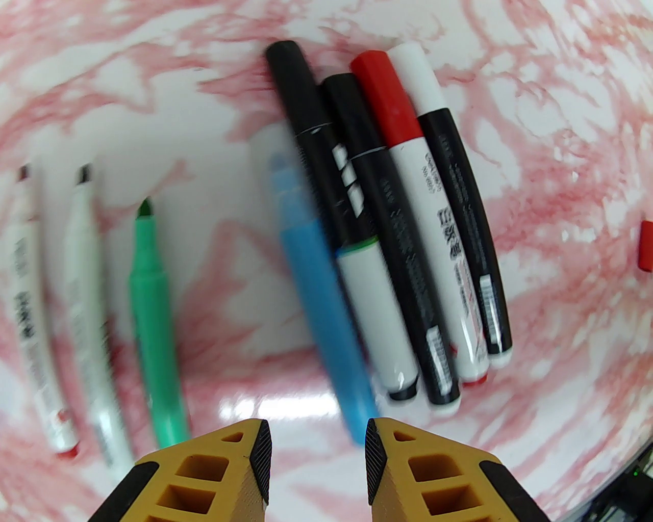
For a vector drawn from the black cap near (x=291, y=86) to the capped group near (x=408, y=230) in image coordinates, does its horizontal component point left or right? Right
To slip past the green pen near (x=152, y=327) without contact, should the gripper travel along the right or left part of the frame? Right
To come at the white cap near (x=418, y=76) from its side facing the gripper, should you approach it from its right or left, in the camera's view? Left
After rotating the image a quarter turn to the left, would the green pen near (x=152, y=327) sit above or below the white cap near (x=418, y=76)? Below
